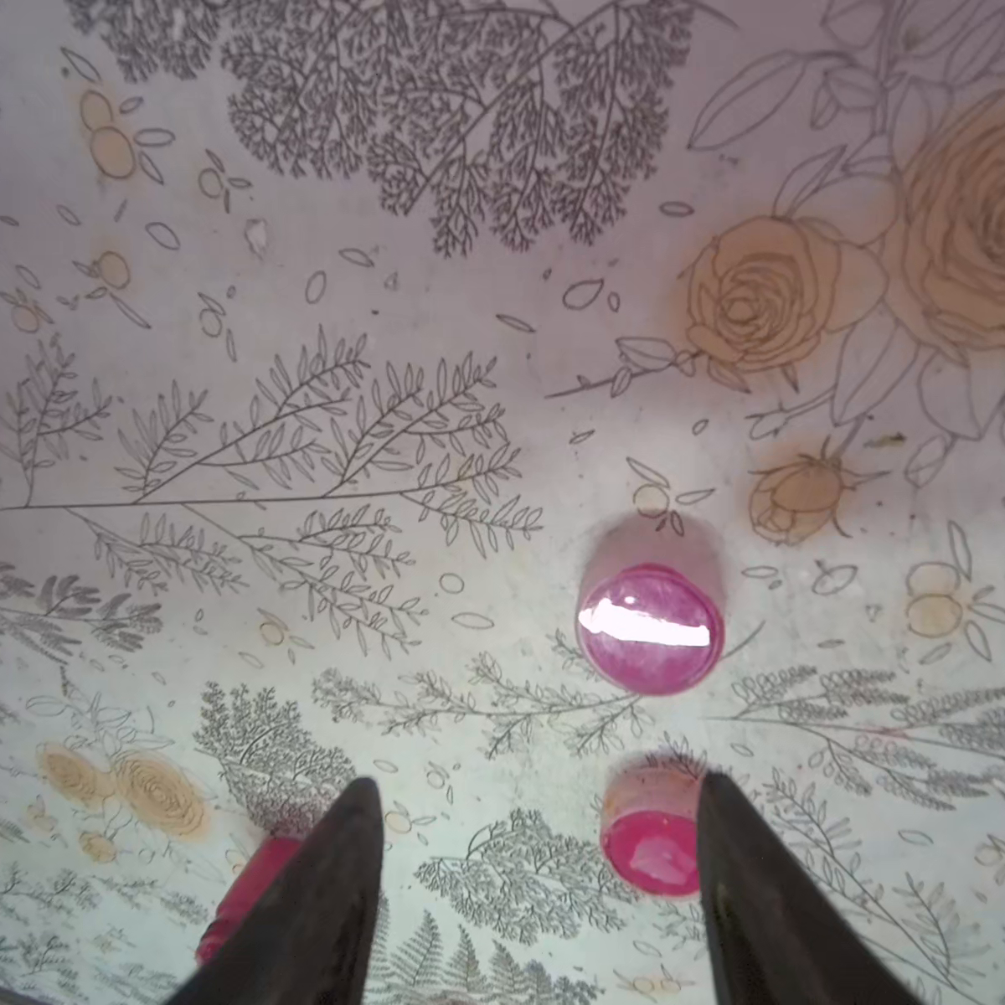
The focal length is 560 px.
Prompt: Tell me the distance from the viewpoint to the magenta cap at (648,622). I need it in m.
Response: I'd estimate 0.125 m.

Prompt: narrower than 0.05 m, the magenta cap at (648,622)? Return a boolean.
Response: true

Prompt: Estimate how far the paint jar at (648,807) lies from the magenta cap at (648,622) in the physical scene. I need it in m.
Response: That's roughly 0.056 m.

